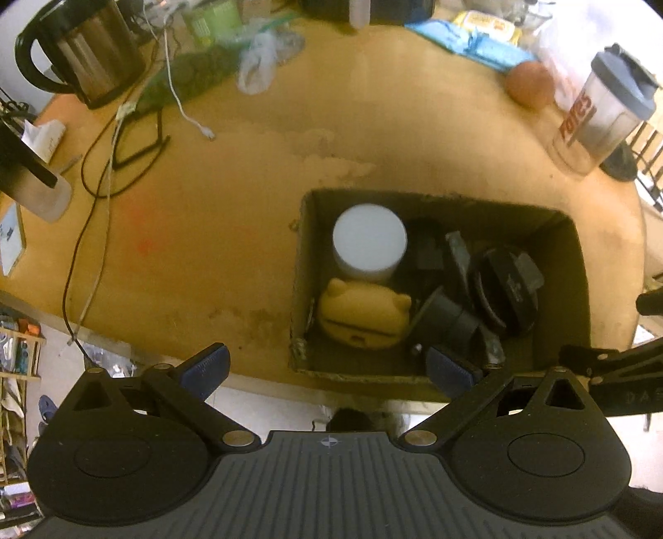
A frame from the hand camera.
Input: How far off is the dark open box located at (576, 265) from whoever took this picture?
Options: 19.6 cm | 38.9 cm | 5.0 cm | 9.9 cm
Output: 19.6 cm
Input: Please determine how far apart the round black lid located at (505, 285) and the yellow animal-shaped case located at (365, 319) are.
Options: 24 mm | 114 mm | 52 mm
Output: 114 mm
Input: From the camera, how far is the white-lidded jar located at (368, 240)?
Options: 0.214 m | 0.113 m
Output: 0.214 m
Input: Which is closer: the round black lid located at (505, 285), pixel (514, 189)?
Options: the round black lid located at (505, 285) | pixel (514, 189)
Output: the round black lid located at (505, 285)
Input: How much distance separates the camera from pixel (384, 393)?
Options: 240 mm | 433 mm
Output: 240 mm
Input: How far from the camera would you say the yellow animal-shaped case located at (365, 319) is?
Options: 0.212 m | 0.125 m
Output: 0.212 m
